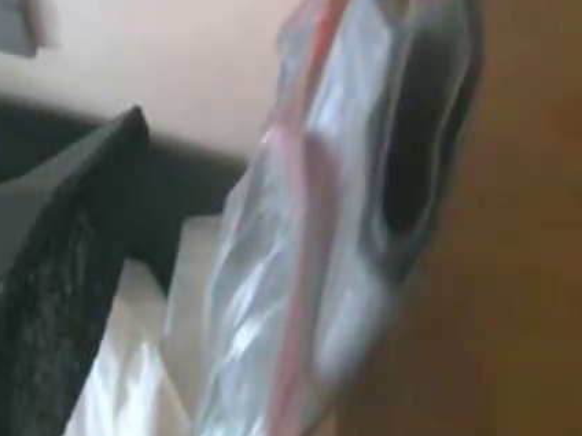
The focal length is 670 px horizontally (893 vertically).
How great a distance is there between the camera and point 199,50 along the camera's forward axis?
58.6 cm

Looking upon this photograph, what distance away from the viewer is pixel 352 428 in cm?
17.9

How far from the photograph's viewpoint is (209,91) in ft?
2.07

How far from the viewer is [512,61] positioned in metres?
0.22

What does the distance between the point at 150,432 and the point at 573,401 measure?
470mm

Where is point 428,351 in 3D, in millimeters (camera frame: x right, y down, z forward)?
(39, 28, 188)

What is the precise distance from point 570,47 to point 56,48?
1.629 ft

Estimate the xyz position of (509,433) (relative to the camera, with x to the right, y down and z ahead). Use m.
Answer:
(0.061, 0.045, 0.184)

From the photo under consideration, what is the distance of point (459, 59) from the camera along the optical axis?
0.13 metres

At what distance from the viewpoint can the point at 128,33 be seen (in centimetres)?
57.9

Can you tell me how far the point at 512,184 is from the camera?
20.7 cm

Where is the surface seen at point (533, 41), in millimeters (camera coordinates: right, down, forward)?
(86, -47, 225)

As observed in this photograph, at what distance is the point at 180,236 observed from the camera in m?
0.73

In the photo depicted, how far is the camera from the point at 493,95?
215 mm
